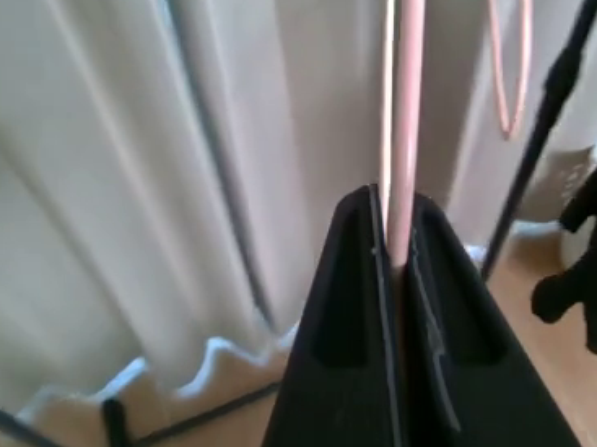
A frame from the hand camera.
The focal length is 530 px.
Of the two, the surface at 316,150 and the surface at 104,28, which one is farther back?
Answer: The surface at 316,150
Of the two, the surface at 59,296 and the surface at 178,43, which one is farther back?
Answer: The surface at 59,296
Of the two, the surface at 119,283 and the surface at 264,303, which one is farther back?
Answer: The surface at 264,303
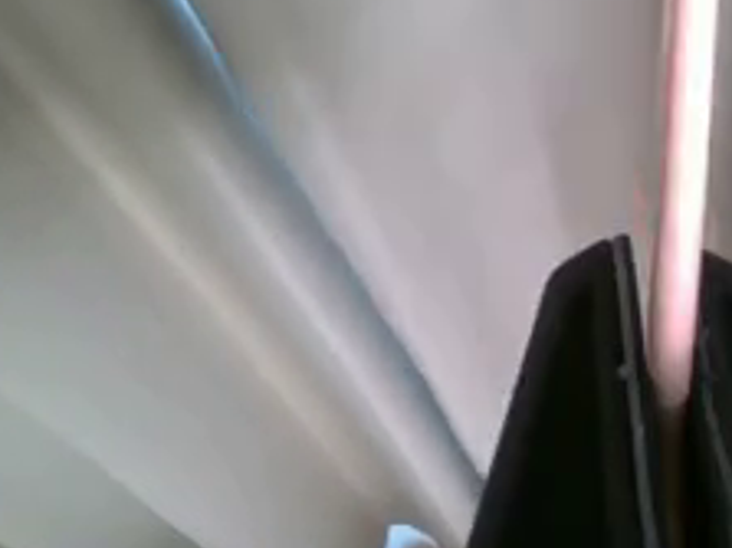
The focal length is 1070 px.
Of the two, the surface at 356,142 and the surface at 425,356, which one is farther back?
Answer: The surface at 425,356
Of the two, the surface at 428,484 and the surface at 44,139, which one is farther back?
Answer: The surface at 428,484
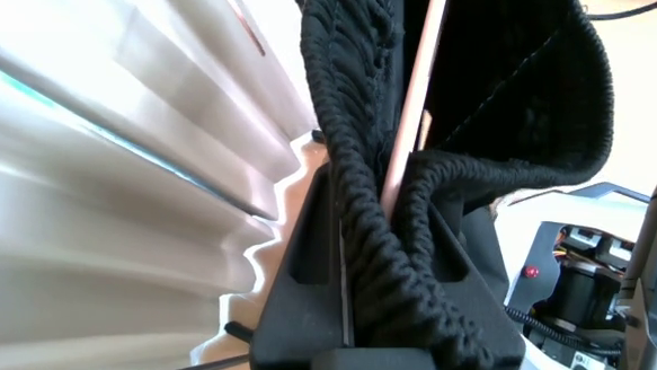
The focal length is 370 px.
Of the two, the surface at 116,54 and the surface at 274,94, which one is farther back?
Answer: The surface at 274,94
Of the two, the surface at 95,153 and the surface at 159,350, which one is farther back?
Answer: The surface at 159,350
